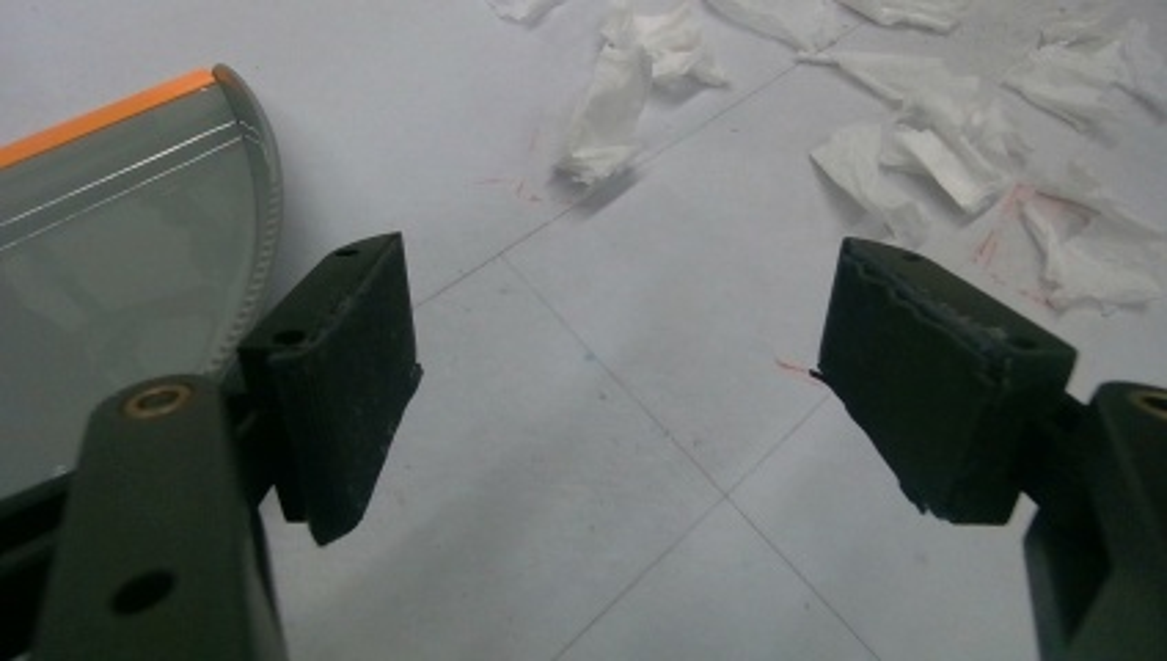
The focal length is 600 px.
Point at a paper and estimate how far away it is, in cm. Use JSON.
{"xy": [843, 158], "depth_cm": 20.0}
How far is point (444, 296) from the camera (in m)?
0.17
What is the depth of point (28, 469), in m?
0.14
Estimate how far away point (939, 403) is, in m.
0.08
